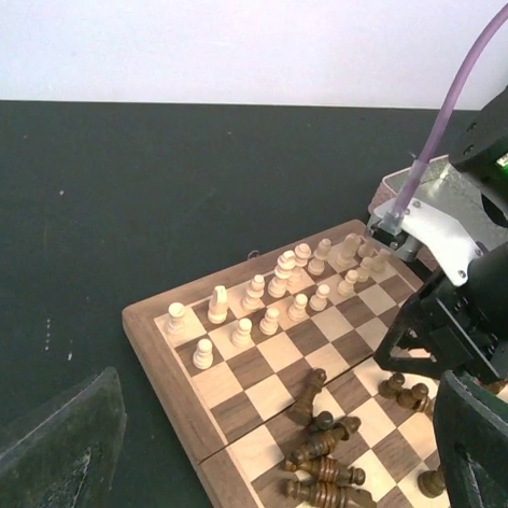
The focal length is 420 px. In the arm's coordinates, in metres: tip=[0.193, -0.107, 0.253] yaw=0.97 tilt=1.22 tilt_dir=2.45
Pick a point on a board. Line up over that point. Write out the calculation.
Board: at (225, 408)
Going straight down, the gripper lands: below the picture
Error right in the picture: about 0.010 m
Error up in the picture: about 0.094 m
Picture right, in the arm's axes = (cos(yaw), sin(yaw)) = (cos(0.97), sin(0.97)) = (0.565, 0.825)
Picture up, in the arm's axes = (-sin(yaw), cos(yaw)) = (-0.825, 0.565)
Move = error right * picture right + error up * picture up = 0.010 * (0.565, 0.825) + 0.094 * (-0.825, 0.565) = (-0.072, 0.061) m
Goal = tip + move = (0.193, -0.107) + (-0.072, 0.061) = (0.121, -0.046) m
Length of the move = sqrt((-0.072)^2 + 0.061^2) = 0.094 m
Lined up already (within 0.02 m)? 0.094 >= 0.02, so no
